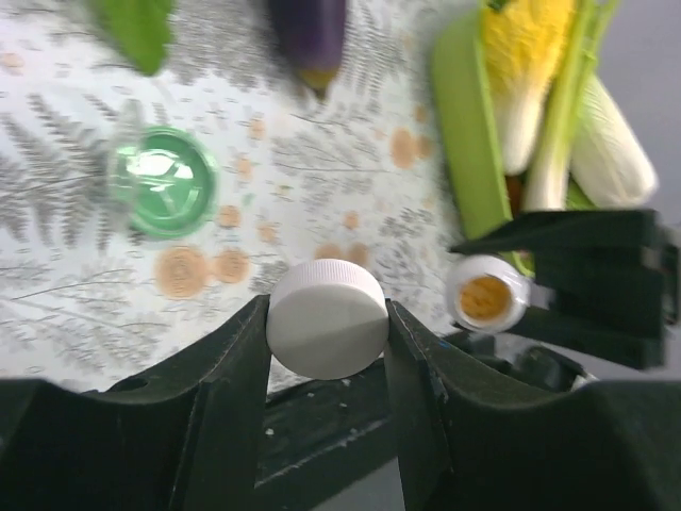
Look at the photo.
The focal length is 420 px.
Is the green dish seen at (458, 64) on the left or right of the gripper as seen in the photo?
That's right.
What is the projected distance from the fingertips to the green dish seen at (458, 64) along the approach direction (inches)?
That'd be 14.8 inches.
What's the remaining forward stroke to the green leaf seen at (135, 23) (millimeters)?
Approx. 205 millimeters.
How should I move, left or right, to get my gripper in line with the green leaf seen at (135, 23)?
Left, that's it.
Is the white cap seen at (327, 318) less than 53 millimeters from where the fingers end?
Yes.
